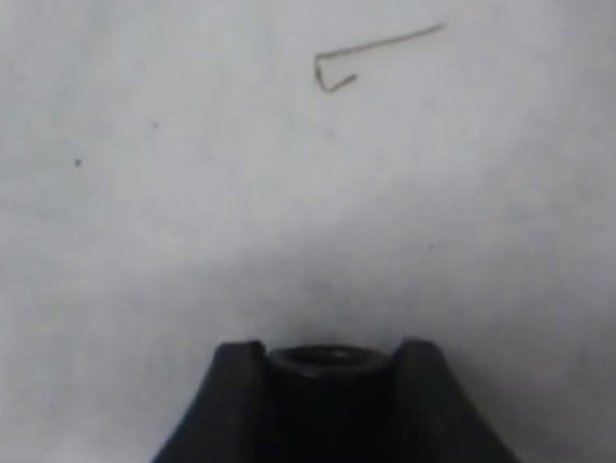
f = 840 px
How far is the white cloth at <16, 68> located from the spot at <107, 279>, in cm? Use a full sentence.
Going straight from the white cloth at <16, 68> to the spot at <107, 279> covers 3.5 cm.
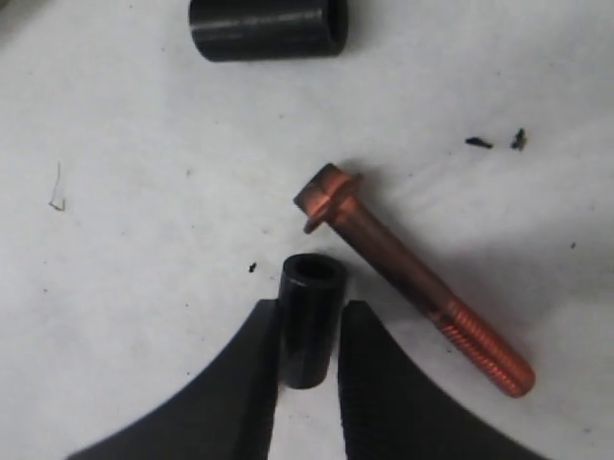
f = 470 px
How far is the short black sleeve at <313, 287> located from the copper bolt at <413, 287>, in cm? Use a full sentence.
Going straight from the short black sleeve at <313, 287> to the copper bolt at <413, 287> covers 2.5 cm.
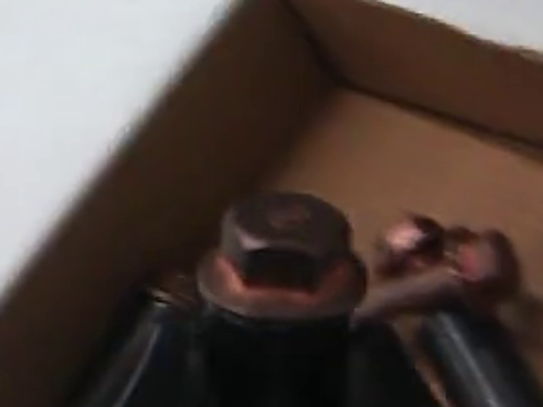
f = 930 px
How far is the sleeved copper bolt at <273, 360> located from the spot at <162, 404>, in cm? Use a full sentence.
Going straight from the sleeved copper bolt at <273, 360> to the spot at <162, 404> covers 1.5 cm.
